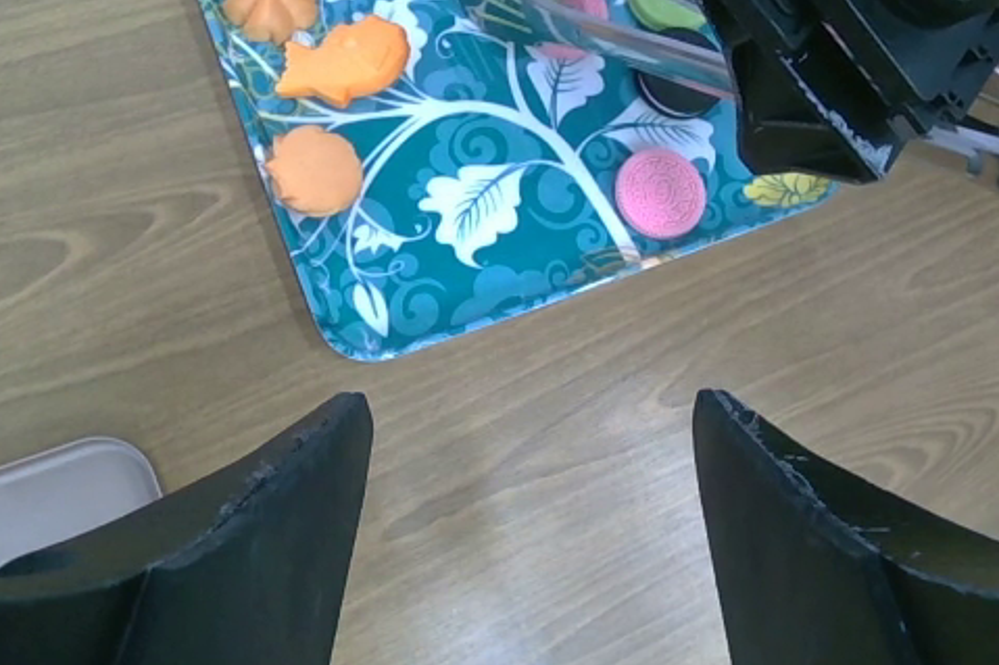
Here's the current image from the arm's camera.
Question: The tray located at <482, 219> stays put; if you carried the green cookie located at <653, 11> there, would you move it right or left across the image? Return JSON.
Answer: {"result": "left"}

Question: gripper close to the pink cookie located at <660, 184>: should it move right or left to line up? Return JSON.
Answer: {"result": "right"}

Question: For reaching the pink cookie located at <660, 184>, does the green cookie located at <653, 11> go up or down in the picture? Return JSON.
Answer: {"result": "down"}

